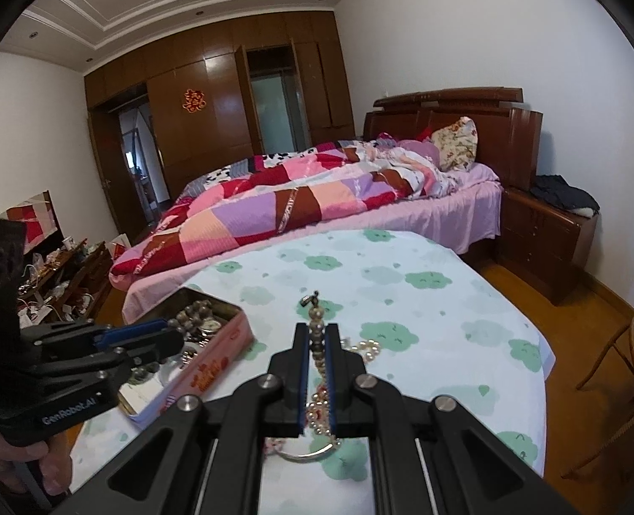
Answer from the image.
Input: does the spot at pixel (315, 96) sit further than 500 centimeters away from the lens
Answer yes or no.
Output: No.
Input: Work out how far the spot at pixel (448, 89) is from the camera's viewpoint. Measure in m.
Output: 1.42 meters.
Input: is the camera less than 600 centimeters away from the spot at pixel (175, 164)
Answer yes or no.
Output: Yes.
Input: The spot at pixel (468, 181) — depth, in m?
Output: 1.18 meters.
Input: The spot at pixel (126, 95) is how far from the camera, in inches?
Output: 89 inches.
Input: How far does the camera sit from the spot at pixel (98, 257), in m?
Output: 1.67 meters.
